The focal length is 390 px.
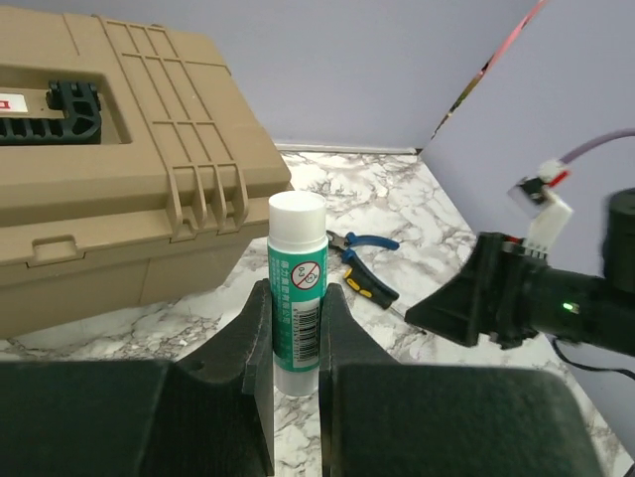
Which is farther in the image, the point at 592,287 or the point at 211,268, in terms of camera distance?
the point at 211,268

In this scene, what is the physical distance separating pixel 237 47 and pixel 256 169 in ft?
1.029

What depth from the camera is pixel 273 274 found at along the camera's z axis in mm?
123

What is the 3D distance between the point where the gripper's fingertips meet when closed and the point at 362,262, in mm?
462

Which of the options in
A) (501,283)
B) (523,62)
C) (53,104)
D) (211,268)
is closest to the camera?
(53,104)

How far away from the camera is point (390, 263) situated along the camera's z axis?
66.5 centimetres

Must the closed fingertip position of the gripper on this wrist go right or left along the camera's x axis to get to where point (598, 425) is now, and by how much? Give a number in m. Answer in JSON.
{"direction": "right", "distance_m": 0.029}

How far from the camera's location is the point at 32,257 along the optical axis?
9.36 inches

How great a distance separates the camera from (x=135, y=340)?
41.2 centimetres

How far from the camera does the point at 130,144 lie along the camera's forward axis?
27.9 cm

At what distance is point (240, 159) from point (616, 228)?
28.0cm

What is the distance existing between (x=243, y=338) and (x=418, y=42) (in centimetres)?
73.0

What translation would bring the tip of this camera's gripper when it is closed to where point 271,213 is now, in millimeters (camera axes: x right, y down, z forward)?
(-8, -28, -33)

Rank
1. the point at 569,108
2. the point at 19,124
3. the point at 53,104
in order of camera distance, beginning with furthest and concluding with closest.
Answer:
the point at 569,108 > the point at 53,104 > the point at 19,124

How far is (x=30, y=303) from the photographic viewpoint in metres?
0.319

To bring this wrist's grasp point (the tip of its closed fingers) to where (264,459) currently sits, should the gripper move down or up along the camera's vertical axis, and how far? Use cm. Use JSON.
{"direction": "down", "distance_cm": 2.7}

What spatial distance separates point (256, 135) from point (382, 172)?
514 mm

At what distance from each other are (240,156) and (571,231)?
662mm

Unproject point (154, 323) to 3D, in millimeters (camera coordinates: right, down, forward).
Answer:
(-185, 89, 431)

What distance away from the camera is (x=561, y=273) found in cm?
32.0

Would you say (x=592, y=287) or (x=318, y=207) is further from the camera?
(x=592, y=287)

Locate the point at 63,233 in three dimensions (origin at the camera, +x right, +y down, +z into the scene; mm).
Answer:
(-168, -7, 250)

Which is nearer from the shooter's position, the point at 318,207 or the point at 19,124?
the point at 318,207

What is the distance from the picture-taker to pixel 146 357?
0.408 m

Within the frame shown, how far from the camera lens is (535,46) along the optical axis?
0.736 meters

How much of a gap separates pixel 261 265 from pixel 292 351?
418 millimetres

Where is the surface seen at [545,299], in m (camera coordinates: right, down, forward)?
(0.183, 0.046, 0.315)
